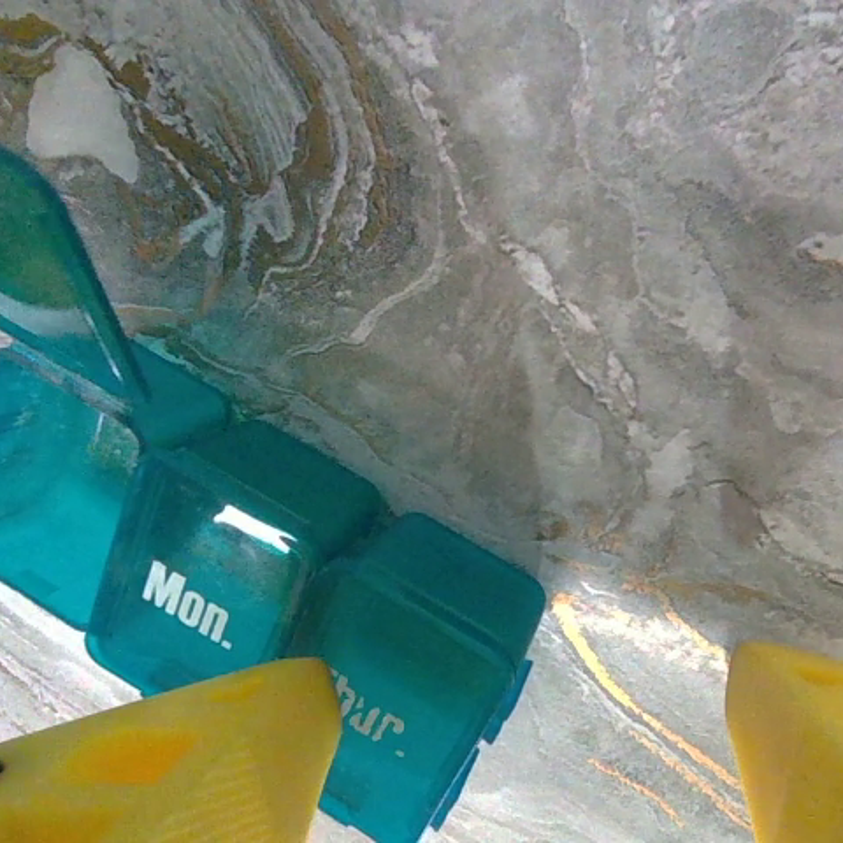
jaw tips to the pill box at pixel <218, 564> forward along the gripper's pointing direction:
5mm.
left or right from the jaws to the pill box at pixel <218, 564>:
Left.
